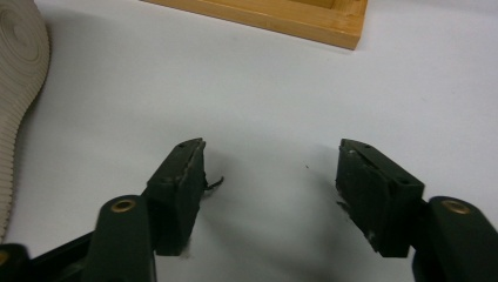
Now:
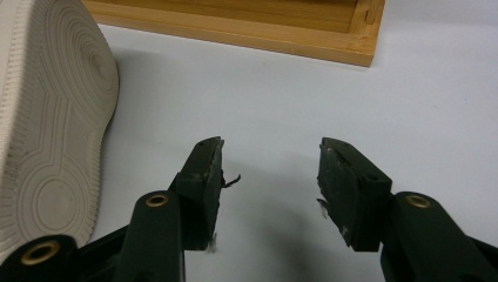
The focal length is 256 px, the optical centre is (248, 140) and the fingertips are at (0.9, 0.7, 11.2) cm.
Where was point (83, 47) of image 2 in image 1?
out of view
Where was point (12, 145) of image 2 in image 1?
out of view
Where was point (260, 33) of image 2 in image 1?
[230, 1]
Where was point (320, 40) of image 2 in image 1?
[300, 15]
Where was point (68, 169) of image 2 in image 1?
out of view
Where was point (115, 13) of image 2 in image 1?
out of view
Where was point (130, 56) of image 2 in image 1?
[67, 19]
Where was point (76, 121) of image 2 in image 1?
out of view
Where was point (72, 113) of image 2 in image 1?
out of view
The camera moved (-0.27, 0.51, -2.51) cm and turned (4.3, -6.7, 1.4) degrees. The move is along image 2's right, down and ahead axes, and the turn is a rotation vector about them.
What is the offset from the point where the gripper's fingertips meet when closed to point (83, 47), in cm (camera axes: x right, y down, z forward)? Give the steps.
Same point in image 1: out of view, so can't triangulate
Estimated depth: about 14.4 cm
Right of the camera = (x - centre x) * depth / focal length = (83 - 248) * 14.4 / 256 = -9.3 cm
Down from the camera = (y - centre y) * depth / focal length = (47 - 140) * 14.4 / 256 = -5.2 cm
From the fingertips = (right, down, depth) - fingertips = (-9.3, -5.2, 14.4) - (0.9, 0.7, 11.2) = (-10.2, -5.9, 3.2) cm
Would closing now pinch that exact spot? no
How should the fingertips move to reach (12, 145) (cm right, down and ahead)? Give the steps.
Same point in image 1: out of view, so can't triangulate
Estimated depth: about 8.8 cm
Right of the camera = (x - centre x) * depth / focal length = (12 - 248) * 8.8 / 256 = -8.1 cm
Down from the camera = (y - centre y) * depth / focal length = (145 - 140) * 8.8 / 256 = 0.2 cm
From the fingertips = (right, down, depth) - fingertips = (-8.1, 0.2, 8.8) - (0.9, 0.7, 11.2) = (-9.0, -0.5, -2.4) cm
Would closing now pinch that exact spot? no
